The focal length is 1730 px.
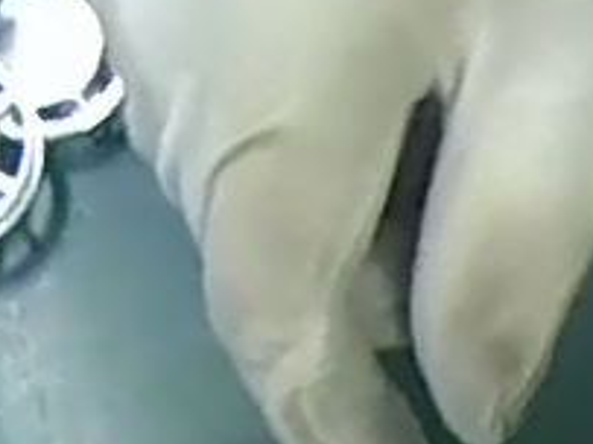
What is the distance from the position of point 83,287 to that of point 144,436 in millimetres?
31

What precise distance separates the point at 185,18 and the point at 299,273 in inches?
1.50

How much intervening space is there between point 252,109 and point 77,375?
10.4 centimetres

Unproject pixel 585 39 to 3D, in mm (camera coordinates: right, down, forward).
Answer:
(40, -25, 244)

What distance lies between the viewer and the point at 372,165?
0.240 meters

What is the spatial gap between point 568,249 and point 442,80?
0.030 m

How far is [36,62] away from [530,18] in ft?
0.406

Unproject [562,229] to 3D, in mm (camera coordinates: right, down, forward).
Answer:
(37, 1, 247)

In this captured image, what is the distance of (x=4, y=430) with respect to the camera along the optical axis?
318 mm

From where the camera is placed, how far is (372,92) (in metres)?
0.236

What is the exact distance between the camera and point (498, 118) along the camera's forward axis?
0.243 meters

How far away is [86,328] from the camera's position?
0.324 metres

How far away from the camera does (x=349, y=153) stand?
0.237 meters

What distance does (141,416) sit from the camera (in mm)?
317

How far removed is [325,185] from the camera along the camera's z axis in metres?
0.236

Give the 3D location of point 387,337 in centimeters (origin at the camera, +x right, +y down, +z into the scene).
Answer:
(1.4, 1.8, 27.2)

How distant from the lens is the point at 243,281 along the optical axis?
240 mm
